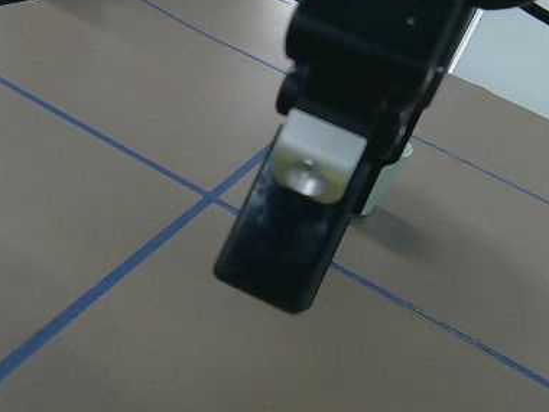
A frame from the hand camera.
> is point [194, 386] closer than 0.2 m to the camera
no
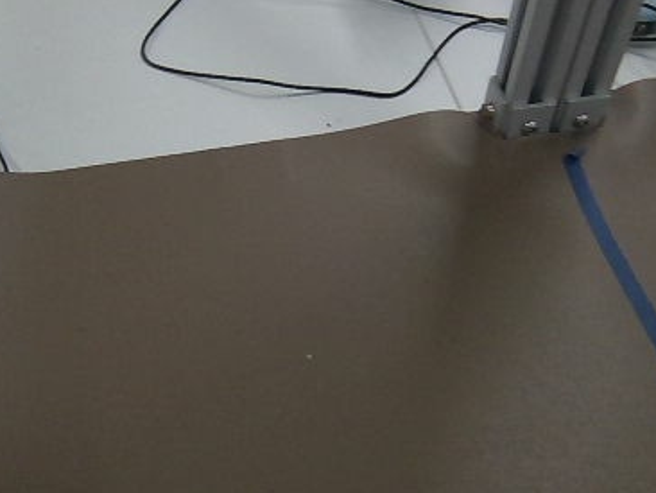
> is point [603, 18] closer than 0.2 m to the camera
no
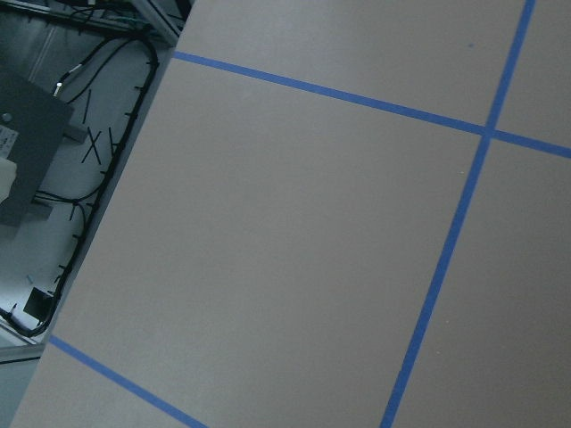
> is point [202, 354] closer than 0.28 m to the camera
no
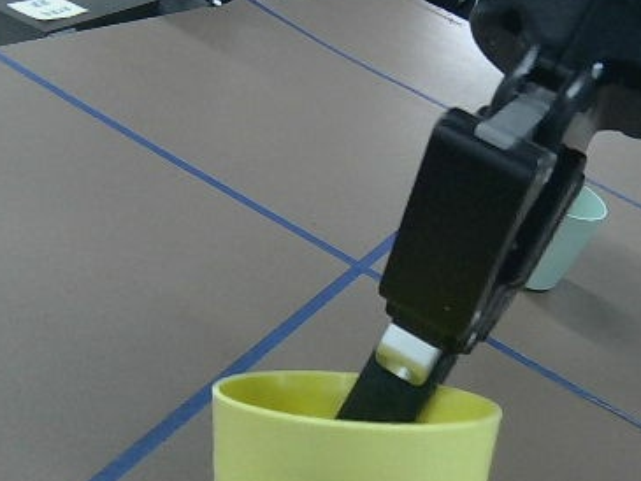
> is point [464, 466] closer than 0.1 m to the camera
no
